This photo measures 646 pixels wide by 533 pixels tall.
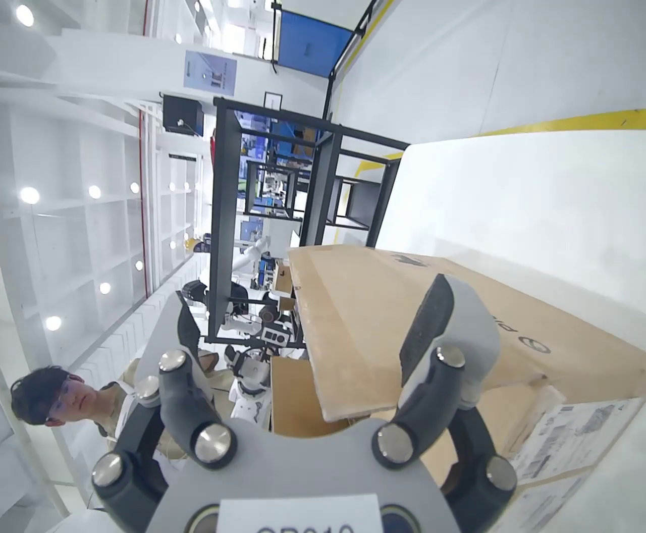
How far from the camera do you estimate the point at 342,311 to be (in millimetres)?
164

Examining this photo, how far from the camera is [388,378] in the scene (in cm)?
10.9

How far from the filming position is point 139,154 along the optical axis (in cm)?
447.6

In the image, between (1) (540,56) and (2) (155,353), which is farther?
(1) (540,56)

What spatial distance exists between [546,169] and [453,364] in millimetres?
332

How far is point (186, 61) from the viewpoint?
9.991 feet

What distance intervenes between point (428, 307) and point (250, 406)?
0.60m

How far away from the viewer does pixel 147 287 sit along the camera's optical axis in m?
5.16

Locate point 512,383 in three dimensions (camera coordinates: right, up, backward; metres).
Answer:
(0.102, -0.060, -0.120)

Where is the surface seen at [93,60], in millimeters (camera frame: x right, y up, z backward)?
(-2915, 2714, -2808)

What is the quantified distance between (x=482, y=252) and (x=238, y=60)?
415.1 cm

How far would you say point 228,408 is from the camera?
81.3 centimetres

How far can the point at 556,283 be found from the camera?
24.6cm

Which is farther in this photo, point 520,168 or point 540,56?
point 540,56

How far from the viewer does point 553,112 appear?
774 mm

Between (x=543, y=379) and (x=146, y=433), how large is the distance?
0.599 ft

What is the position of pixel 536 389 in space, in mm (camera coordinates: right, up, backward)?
(119, -66, -123)

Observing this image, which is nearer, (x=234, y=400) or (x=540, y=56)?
(x=234, y=400)

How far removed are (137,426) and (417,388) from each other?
8.2 cm

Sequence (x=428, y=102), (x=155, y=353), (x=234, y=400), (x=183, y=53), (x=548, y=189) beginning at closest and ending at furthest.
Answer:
(x=155, y=353), (x=548, y=189), (x=234, y=400), (x=428, y=102), (x=183, y=53)

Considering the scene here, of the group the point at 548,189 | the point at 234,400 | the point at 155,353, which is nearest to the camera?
the point at 155,353

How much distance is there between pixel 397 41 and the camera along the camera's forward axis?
1.97 metres

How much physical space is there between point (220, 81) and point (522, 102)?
3.70m
